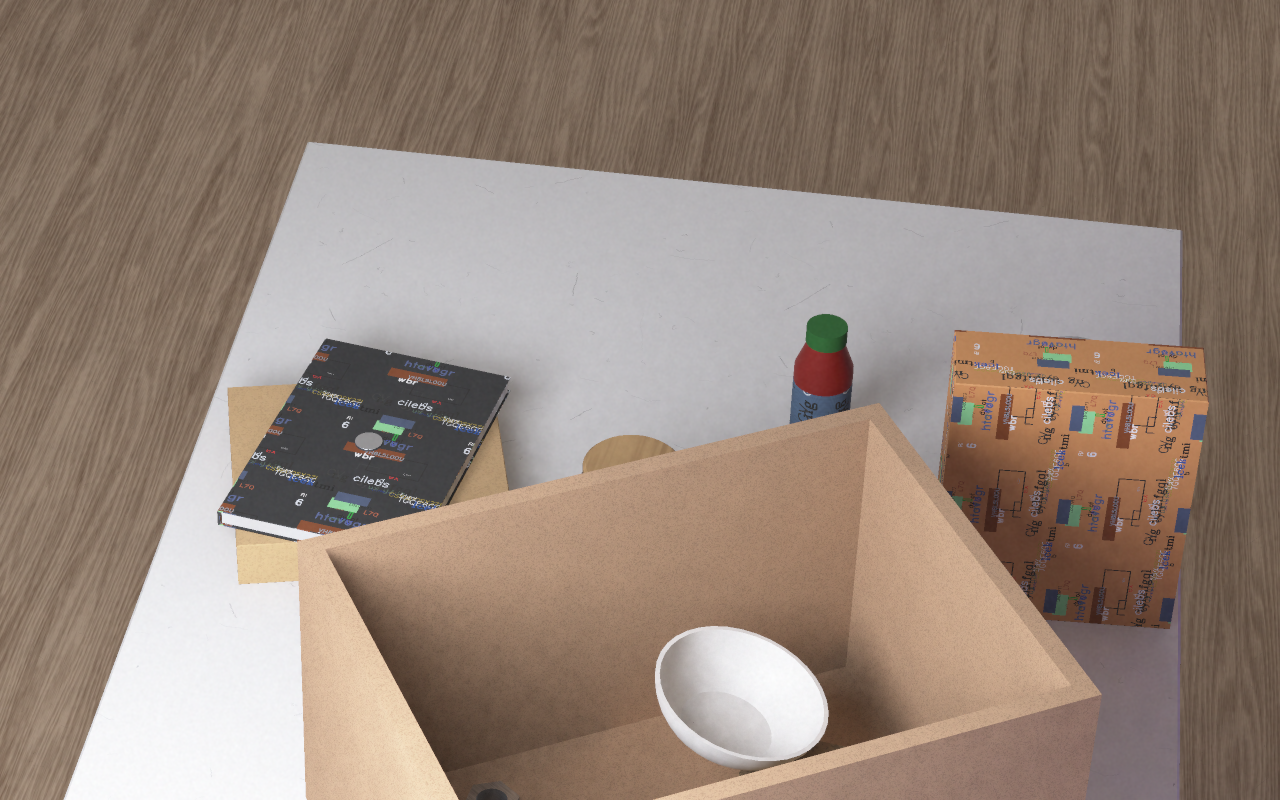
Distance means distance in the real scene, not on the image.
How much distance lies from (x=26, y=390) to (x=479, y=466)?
49.13 inches

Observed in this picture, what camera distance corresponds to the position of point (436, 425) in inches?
98.33

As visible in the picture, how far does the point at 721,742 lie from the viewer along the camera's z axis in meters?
2.206

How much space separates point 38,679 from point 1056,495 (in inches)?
49.62

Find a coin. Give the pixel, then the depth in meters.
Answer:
[368, 441], 2.477 meters

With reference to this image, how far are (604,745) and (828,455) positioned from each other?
0.251 m

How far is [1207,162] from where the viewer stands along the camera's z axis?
13.234 ft

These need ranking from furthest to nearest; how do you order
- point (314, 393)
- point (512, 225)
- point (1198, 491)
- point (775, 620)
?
point (1198, 491) → point (512, 225) → point (314, 393) → point (775, 620)

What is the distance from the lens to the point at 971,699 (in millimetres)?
2188

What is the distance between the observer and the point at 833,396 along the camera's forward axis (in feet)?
8.231

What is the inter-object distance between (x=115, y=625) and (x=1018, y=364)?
1.281 m

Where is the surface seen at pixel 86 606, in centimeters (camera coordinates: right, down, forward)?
(-53.7, 20.0, 334.7)

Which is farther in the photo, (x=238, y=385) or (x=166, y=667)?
(x=238, y=385)

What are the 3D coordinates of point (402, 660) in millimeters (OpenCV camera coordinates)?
(-152, 167, 2203)

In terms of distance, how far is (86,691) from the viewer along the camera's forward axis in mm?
3252

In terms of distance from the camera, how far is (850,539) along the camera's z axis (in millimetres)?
2303

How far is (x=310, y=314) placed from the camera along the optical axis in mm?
2681

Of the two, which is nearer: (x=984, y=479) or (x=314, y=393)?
(x=984, y=479)

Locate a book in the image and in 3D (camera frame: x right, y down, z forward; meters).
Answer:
[349, 481], at (-0.206, 0.058, 2.443)
